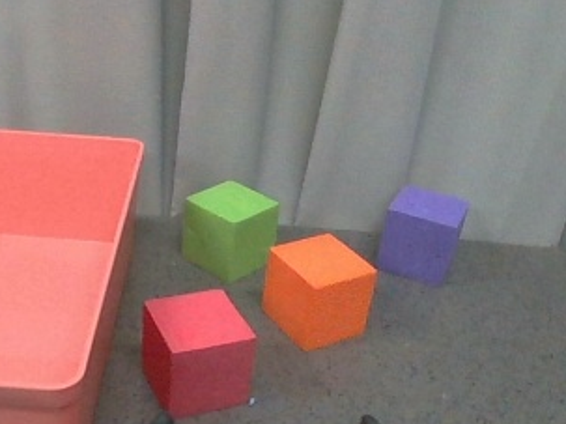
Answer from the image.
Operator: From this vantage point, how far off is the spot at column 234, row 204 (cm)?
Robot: Maybe 65.3 cm.
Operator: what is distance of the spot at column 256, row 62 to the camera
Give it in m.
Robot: Estimated at 0.684 m.
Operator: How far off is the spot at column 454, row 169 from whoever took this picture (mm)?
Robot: I'd estimate 750 mm.
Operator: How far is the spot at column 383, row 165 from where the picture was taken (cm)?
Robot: Looks like 73.3 cm.
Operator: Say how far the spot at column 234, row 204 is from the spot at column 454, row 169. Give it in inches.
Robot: Close to 9.0 in.
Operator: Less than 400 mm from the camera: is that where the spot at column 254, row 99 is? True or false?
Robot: false
